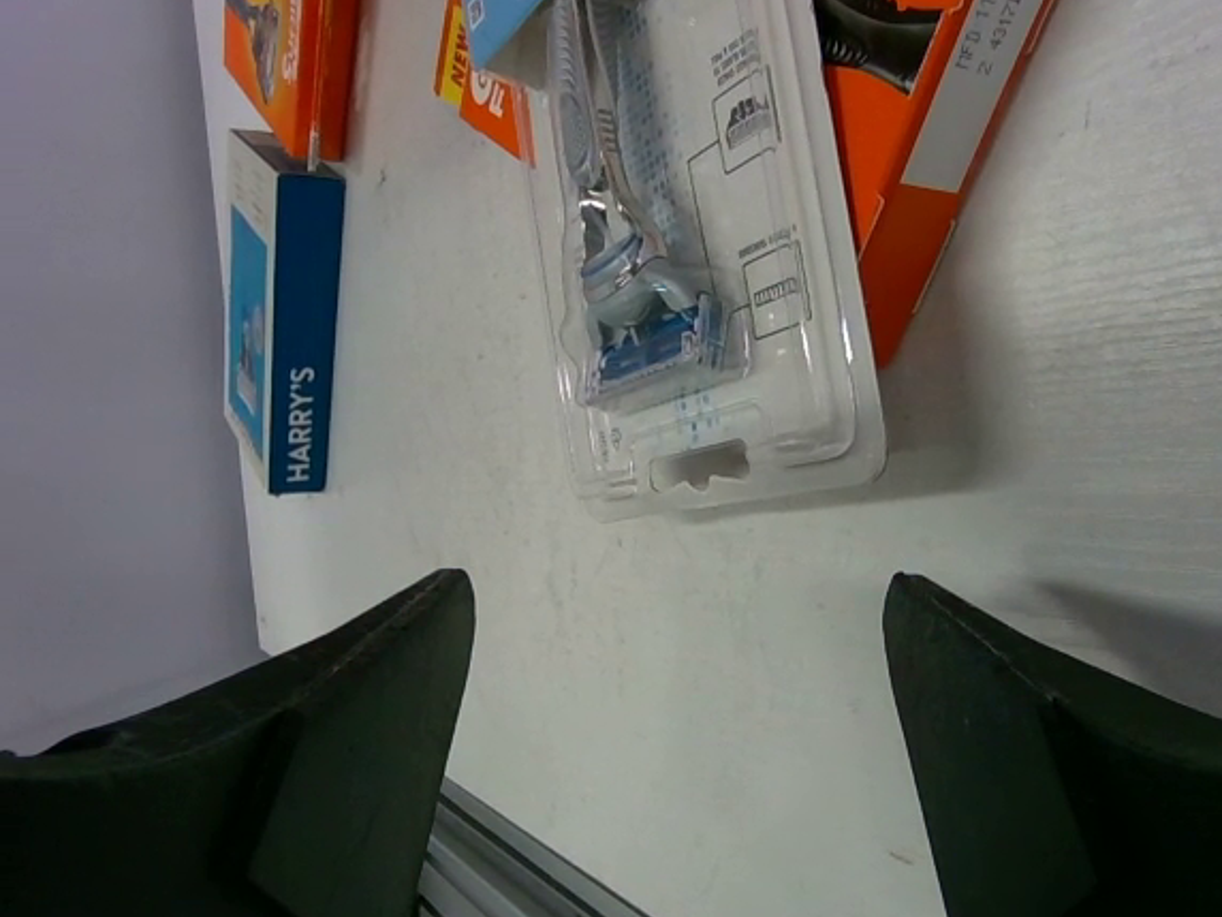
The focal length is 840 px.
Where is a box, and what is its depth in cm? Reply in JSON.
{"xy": [287, 206], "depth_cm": 42.6}
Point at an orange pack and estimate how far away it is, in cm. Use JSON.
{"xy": [928, 43], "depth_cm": 13.4}
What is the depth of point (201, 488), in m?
0.736
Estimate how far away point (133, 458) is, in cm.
70.5
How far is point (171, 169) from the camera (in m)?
0.726
